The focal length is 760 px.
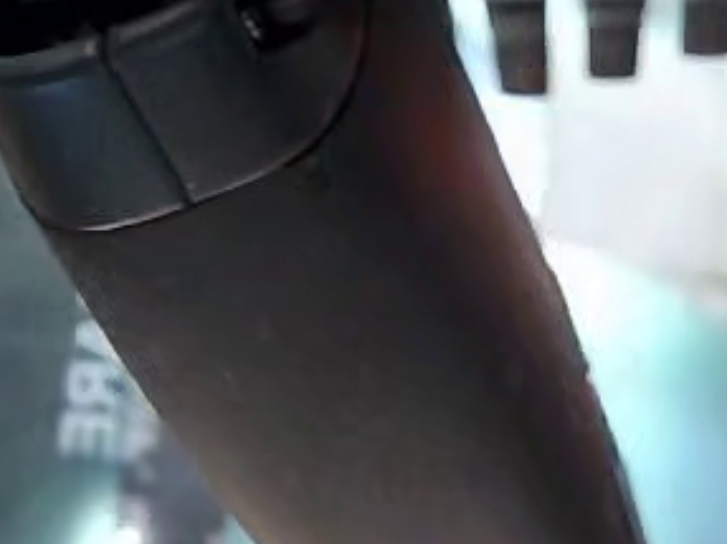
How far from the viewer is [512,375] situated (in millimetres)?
71

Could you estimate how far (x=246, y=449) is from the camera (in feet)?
0.249

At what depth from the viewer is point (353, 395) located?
0.232ft

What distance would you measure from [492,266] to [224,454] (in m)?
0.031

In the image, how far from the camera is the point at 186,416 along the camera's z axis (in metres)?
0.075

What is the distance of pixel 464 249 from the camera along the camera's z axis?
6.5 cm

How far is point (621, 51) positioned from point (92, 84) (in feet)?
0.452

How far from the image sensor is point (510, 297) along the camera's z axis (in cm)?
6.9

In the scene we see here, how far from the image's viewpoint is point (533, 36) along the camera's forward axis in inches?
6.57

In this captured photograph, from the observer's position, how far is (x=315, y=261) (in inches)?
2.50

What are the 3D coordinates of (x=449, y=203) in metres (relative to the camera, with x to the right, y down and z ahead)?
(0.007, -0.006, 0.064)

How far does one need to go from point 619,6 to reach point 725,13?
0.91 inches

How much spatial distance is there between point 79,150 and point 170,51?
0.034 feet

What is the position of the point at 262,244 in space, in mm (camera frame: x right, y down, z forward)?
(-8, -2, 63)

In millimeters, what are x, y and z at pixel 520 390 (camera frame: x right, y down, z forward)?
(15, 11, 72)

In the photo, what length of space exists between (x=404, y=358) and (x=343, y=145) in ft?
0.066

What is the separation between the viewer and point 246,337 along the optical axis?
0.224 ft

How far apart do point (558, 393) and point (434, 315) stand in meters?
0.018
